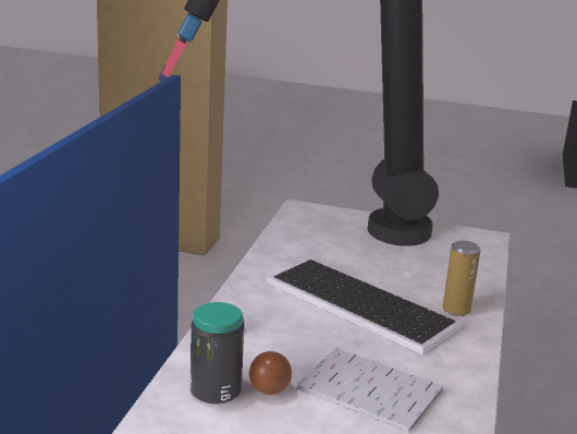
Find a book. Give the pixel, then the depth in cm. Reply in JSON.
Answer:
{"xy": [370, 389], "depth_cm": 137.3}

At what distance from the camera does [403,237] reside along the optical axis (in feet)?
6.212

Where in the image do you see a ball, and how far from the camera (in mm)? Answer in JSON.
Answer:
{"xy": [270, 373], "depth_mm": 1324}

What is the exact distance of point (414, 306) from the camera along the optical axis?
161.7 cm

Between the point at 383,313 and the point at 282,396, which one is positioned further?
the point at 383,313

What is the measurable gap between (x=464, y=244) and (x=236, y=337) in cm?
51.7

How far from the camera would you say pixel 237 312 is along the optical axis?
131.4cm

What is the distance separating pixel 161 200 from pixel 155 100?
0.840ft

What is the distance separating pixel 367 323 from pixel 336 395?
0.231 metres

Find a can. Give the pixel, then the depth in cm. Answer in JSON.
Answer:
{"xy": [461, 278], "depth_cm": 159.5}

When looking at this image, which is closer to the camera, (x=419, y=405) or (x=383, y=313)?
(x=419, y=405)

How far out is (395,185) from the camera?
1853 millimetres

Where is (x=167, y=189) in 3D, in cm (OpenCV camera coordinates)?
(-29.2, -6.7, 211.2)

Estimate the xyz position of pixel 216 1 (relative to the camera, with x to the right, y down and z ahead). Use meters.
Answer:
(-0.135, -0.401, 1.636)

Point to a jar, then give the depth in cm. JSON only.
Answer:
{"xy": [217, 352], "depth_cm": 128.9}

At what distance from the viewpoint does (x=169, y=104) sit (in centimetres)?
204.0

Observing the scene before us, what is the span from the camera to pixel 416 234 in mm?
1897

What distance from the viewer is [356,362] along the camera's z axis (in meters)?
1.444

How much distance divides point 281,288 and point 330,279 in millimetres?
98

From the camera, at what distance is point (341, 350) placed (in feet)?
4.840
